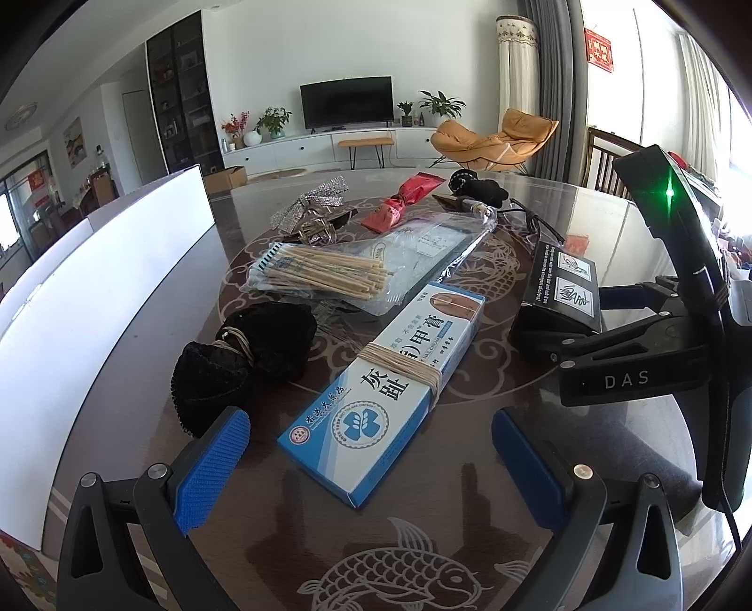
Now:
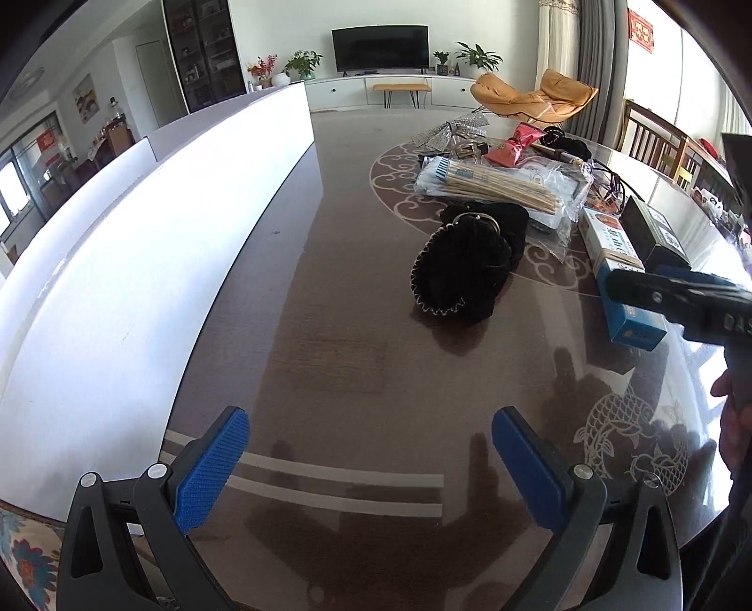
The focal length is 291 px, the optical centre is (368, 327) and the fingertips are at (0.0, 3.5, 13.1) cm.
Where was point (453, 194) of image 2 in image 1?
[278, 287]
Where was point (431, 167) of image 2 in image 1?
[261, 258]
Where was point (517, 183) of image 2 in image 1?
[341, 263]
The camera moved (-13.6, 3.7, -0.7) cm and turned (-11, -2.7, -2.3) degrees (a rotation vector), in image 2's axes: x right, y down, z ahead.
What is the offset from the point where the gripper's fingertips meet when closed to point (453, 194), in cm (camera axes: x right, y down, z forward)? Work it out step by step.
In image 1: (278, 287)
Lens distortion: too large to triangulate
Depth ≈ 22.3 cm
Right of the camera ≈ 7.3 cm
Down from the camera ≈ -11.3 cm
Offset = (right, down, depth) - fingertips = (7.3, -11.3, 22.3) - (0.0, 3.5, 13.1) = (7.3, -14.8, 9.2) cm
If I closed now, would that point be between the fingertips? no
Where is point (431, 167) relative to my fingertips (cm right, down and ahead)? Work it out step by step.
In image 1: (261, 258)
Lens distortion: too large to triangulate
Depth ≈ 22.7 cm
Right of the camera ≈ 5.6 cm
Down from the camera ≈ -14.3 cm
Offset = (right, down, depth) - fingertips = (5.6, -14.3, 22.7) - (0.0, 3.5, 13.1) = (5.6, -17.8, 9.6) cm
If I closed now, would that point be between the fingertips? no
